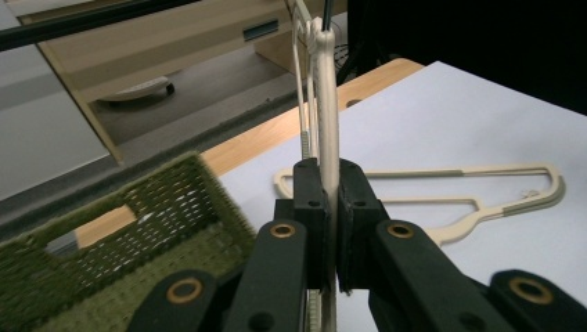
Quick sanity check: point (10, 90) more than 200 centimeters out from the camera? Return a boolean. false
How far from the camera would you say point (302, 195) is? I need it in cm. 8.6
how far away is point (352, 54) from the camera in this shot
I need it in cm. 159.4
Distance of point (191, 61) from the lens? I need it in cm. 141.9
